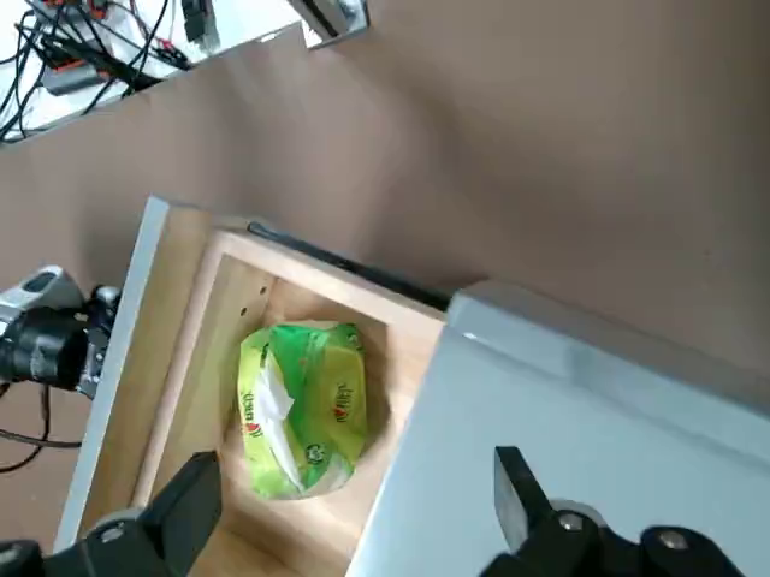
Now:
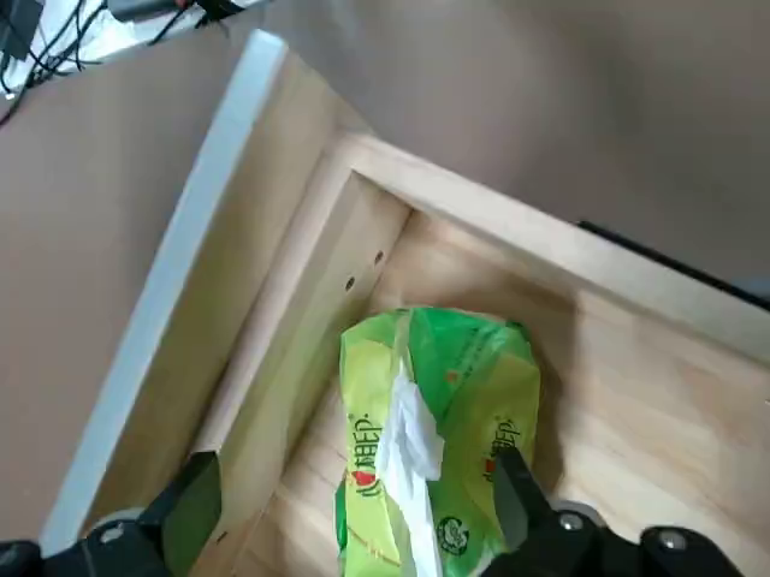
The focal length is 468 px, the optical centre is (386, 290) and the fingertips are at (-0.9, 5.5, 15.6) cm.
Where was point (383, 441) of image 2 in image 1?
[255, 404]
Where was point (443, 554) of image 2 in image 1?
[307, 465]
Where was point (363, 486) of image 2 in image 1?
[252, 431]
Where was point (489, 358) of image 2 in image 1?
[319, 350]
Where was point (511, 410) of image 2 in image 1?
[345, 378]
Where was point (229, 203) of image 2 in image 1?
[150, 289]
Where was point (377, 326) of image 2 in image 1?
[254, 339]
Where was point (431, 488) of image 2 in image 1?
[296, 428]
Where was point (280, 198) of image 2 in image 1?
[184, 272]
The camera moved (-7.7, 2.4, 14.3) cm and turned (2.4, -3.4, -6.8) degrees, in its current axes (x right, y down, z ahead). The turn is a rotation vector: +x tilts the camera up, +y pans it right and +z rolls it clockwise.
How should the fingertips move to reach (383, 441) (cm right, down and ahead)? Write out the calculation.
Same point in image 1: (255, 404)
Lens distortion: small
Without the rotation = (255, 404) rotated by (-2.4, 3.4, 6.8) degrees = (270, 408)
Parallax in x = 270 − 383 = -113 px
Pixels from centre = 270 − 386 = -116 px
Depth = (focal length × move right − pixels from centre × move ahead) / parallax = (468 × (-7.7) − (-116) × 14.3) / (-113) = (-3603.6 − (-1658.8)) / (-113) = -1944.8 / (-113) = 17.2 cm
Right of the camera = (x − centre x) × depth / focal length = (383 − 386) × 17.2 / 468 = -0.1 cm
Down from the camera = (y − centre y) × depth / focal length = (441 − 290) × 17.2 / 468 = 5.5 cm
From the fingertips = (right, down, depth) − fingertips = (-0.1, 5.5, 17.2) − (-0.9, 5.5, 15.6) = (0.8, 0.0, 1.6) cm
Between the fingers? no
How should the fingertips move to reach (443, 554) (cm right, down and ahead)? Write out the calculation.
Same point in image 1: (307, 465)
Lens distortion: small
Without the rotation = (307, 465) rotated by (-2.4, 3.4, 6.8) degrees = (313, 477)
Parallax in x = 313 − 443 = -130 px
Pixels from centre = 313 − 386 = -73 px
Depth = (focal length × move right − pixels from centre × move ahead) / parallax = (468 × (-7.7) − (-73) × 14.3) / (-130) = (-3603.6 − (-1043.9)) / (-130) = -2559.7 / (-130) = 19.7 cm
Right of the camera ≈ 2.4 cm
Down from the camera ≈ 11.3 cm
From the fingertips = (right, down, depth) − fingertips = (2.4, 11.3, 19.7) − (-0.9, 5.5, 15.6) = (3.3, 5.8, 4.1) cm
Between the fingers? no
